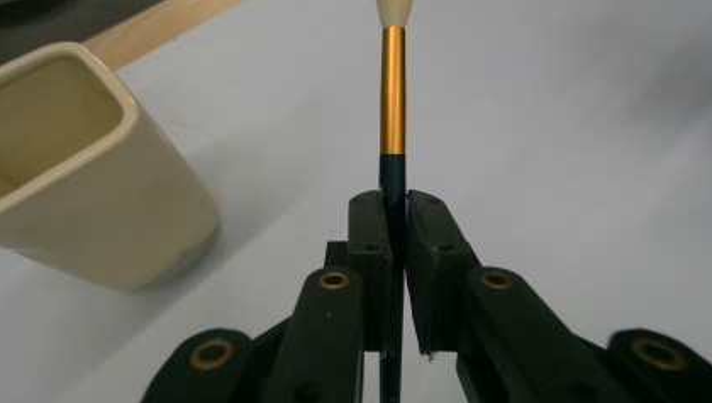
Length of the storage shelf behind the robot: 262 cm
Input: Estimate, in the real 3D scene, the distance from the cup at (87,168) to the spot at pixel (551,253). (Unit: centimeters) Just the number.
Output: 25.2
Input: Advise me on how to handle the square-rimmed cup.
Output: Grip it gently but securely and avoid knocking it, as it looks like it could chip or break.
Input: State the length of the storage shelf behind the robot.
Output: 262 cm
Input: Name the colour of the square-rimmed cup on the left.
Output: The cup is cream.
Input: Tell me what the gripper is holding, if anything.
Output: The gripper is holding a paintbrush by its dark handle.
